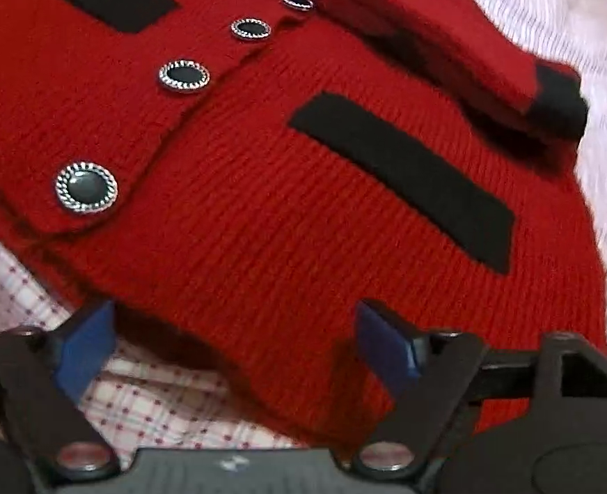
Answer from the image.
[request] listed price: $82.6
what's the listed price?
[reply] the listed price is $82.6.
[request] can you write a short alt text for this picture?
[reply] a robot gripper reaches toward a red knitted garment with black trim lying on patterned fabric.
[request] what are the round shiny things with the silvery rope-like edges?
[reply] buttons with dark centers
[request] Give the depth of the point at (198, 79) relative to the camera. Measure in metres. Tell me briefly.
[reply] 0.200 m.
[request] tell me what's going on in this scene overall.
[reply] a red ribbed knit cardigan with black trim and decorative buttons is laid out on light fabric, part of it checked and part of it striped. a dark gripper with blue pads on its fingers is at the bottom of the view, open over the lower edge of the garment.
